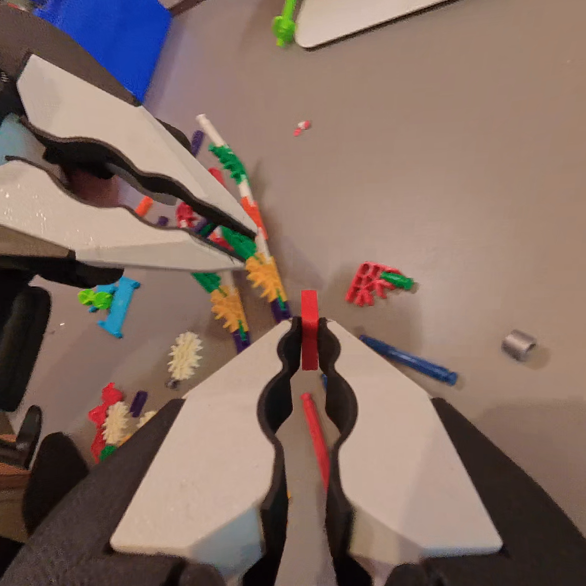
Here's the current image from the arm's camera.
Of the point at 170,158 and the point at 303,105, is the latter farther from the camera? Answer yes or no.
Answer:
yes
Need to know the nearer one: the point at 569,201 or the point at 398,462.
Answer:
point at 398,462
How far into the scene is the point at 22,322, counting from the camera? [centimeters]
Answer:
57.2
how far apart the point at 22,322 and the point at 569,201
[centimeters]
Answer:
63.9
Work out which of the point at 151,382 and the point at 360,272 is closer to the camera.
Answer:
point at 360,272
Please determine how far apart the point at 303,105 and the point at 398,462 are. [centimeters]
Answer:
29.4
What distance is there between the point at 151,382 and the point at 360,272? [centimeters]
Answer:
22.2
